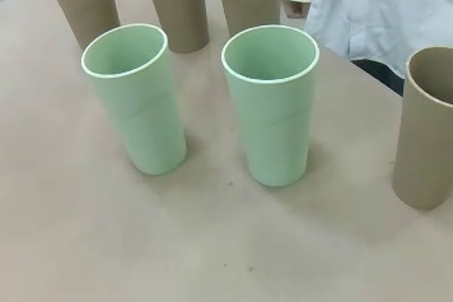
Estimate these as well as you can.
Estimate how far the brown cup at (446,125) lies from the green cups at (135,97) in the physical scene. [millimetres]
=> About 289 mm
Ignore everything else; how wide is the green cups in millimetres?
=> About 73 mm
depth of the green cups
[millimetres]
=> About 428 mm
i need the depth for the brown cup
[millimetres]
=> About 356 mm
